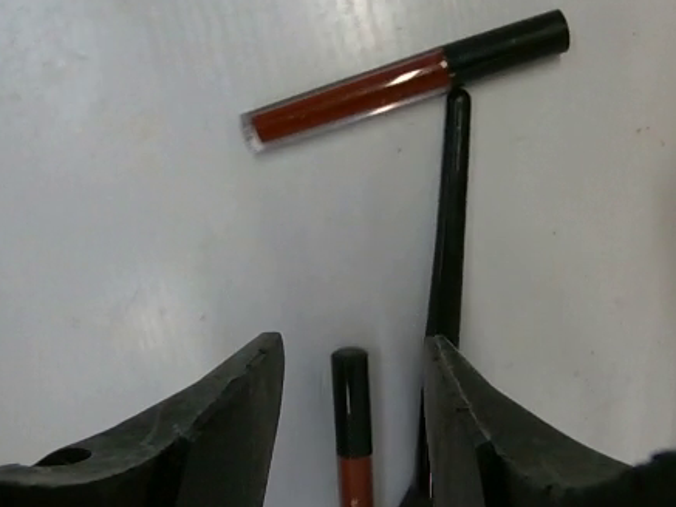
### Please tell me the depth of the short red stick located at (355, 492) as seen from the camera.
22.0 cm.

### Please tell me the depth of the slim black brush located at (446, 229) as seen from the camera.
20.2 cm.

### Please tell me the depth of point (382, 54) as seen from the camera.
19.3 cm.

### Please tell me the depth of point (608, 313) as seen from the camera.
21.1 cm.

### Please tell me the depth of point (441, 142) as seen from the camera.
19.9 cm.

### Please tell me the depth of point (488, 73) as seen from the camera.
18.6 cm.

